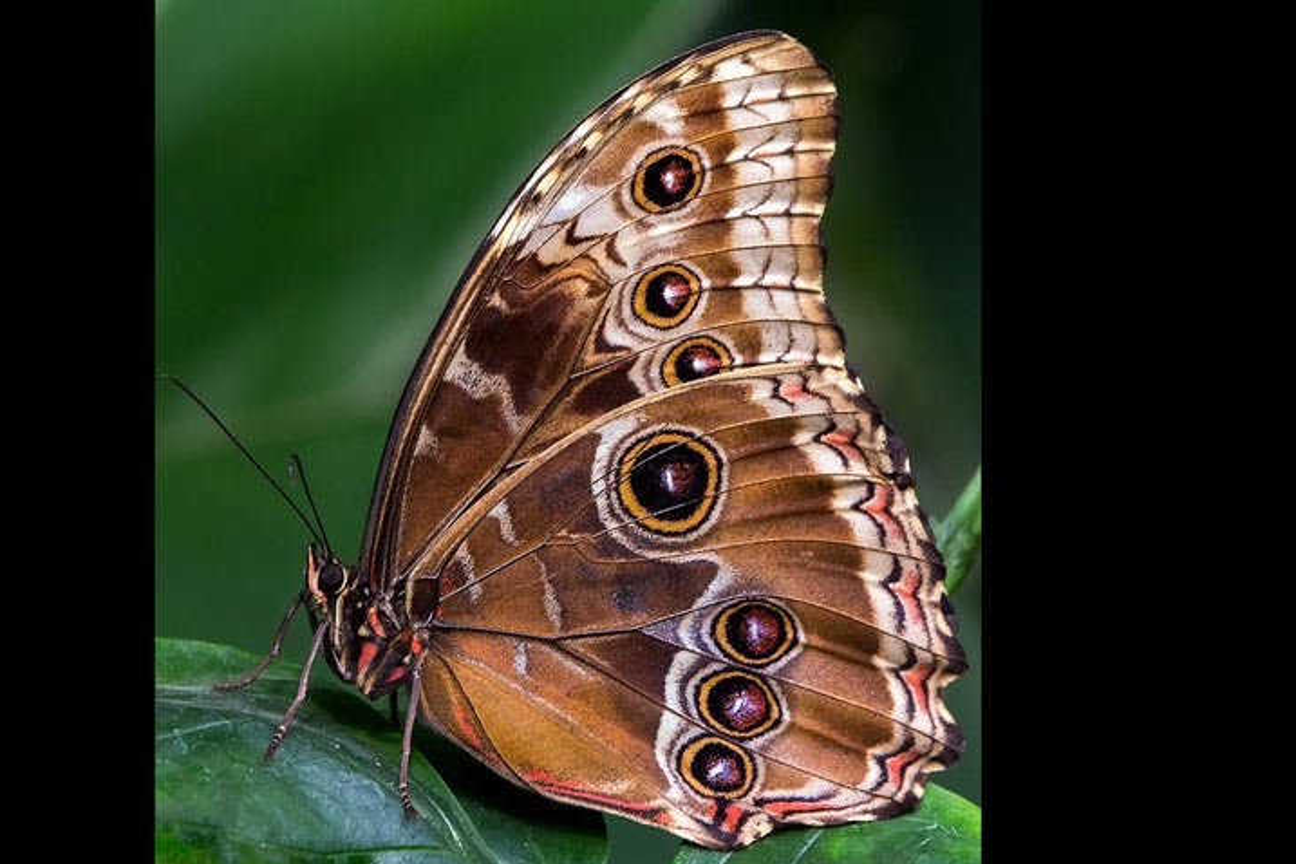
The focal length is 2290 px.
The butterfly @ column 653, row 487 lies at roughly 23.2 cm from the camera.
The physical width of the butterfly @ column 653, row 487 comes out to 6.1 cm.
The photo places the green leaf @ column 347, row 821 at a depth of 20.3 cm.
